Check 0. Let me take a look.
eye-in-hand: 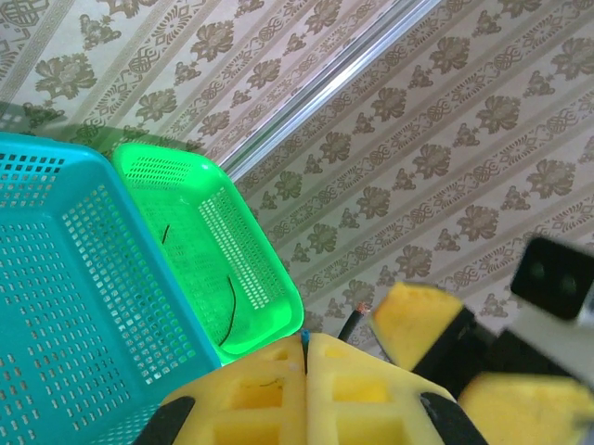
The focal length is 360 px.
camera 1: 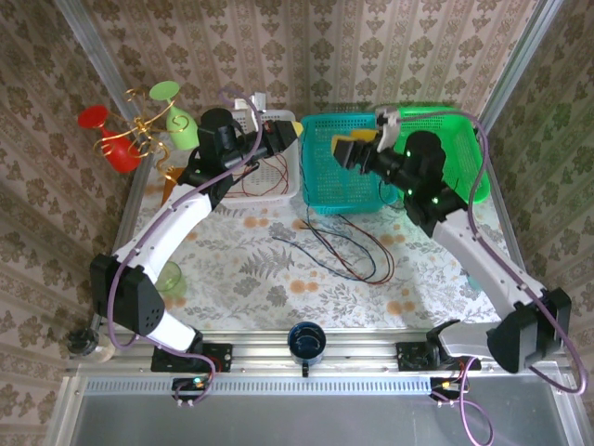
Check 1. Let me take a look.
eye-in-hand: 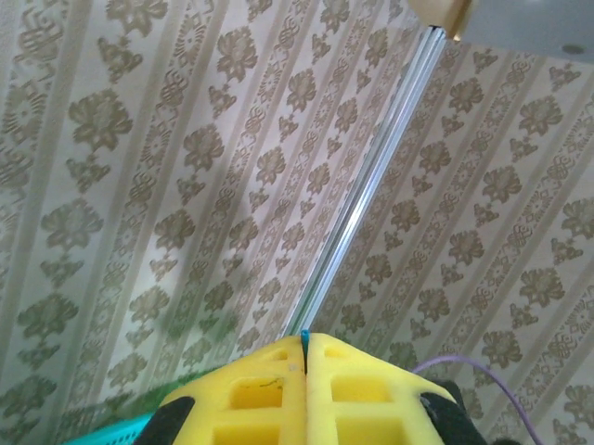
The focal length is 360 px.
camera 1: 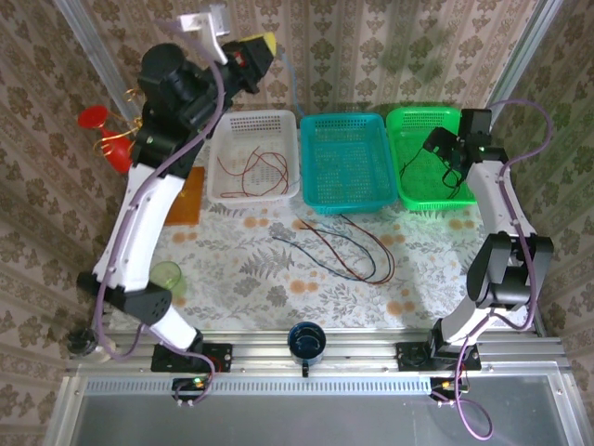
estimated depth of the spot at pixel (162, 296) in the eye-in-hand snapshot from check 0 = 43.9 centimetres.
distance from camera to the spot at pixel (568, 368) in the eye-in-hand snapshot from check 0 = 18.0 centimetres.
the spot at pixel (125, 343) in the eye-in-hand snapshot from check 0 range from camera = 44.7 centimetres.
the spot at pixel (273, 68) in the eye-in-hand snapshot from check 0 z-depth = 63.5 centimetres.
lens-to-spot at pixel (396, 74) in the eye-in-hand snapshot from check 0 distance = 69.6 centimetres.
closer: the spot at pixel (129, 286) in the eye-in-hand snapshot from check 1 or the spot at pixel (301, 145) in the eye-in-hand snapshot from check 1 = The spot at pixel (129, 286) in the eye-in-hand snapshot from check 1.
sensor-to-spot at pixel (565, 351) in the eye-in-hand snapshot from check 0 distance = 18.5 centimetres.
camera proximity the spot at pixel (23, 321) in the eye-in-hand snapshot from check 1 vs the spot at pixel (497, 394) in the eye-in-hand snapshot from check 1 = The spot at pixel (23, 321) in the eye-in-hand snapshot from check 1.
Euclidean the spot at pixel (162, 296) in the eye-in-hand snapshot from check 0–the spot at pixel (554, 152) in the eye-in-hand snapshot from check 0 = 64.8 centimetres.
